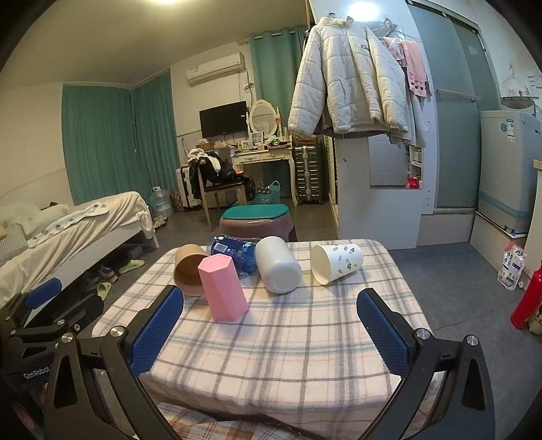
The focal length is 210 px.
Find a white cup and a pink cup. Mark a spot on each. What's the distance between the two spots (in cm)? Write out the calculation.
White cup: pixel (332, 262), depth ≈ 32.7 cm
Pink cup: pixel (224, 295), depth ≈ 28.7 cm
Offset across the image ≈ 17.2 cm
Depth offset = 32.7 - 28.7 = 4.0 cm
Distance = sqrt(offset across the image^2 + depth offset^2) = sqrt(17.2^2 + 4.0^2) = 17.7 cm
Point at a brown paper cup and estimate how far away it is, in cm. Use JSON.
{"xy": [185, 254], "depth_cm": 35.8}
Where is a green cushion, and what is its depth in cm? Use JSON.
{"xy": [251, 211], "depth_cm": 95.7}
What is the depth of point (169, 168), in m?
3.177
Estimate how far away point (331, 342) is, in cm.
24.1
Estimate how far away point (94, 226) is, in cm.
110.3
